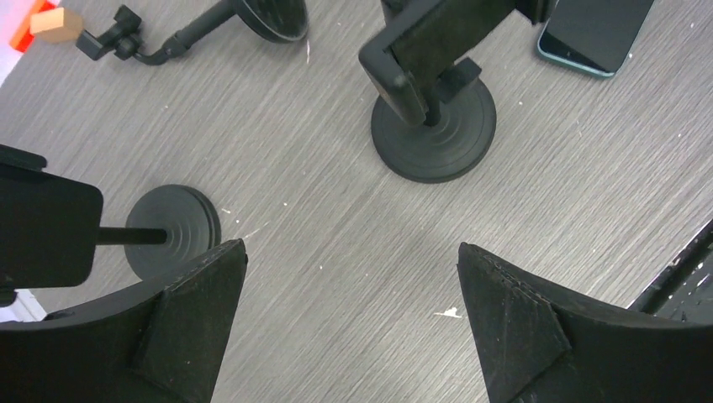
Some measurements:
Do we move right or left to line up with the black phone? From what I can see, right.
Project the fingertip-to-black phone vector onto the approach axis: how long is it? The black phone is 9 inches ahead.
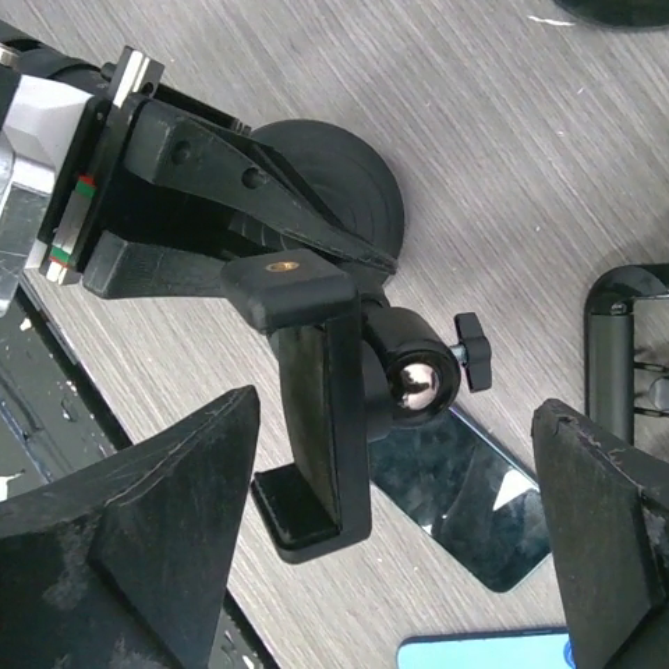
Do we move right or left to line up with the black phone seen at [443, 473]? From what I can see, right.
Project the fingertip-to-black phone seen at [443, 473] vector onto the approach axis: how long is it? The black phone seen at [443, 473] is 3 inches ahead.
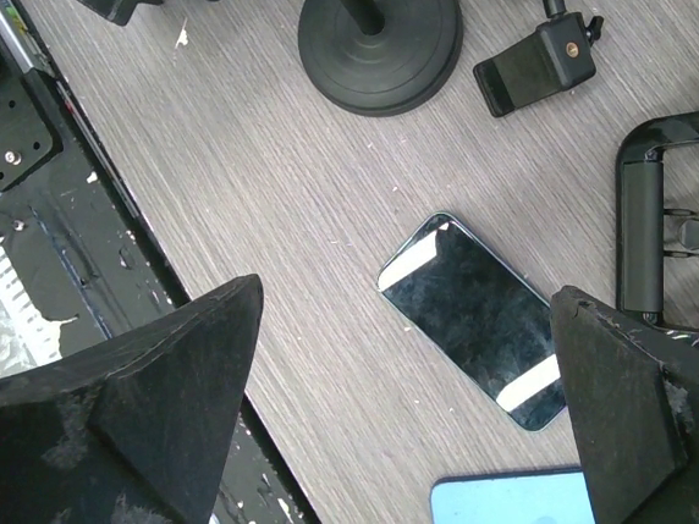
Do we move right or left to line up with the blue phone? From what I can see, right.
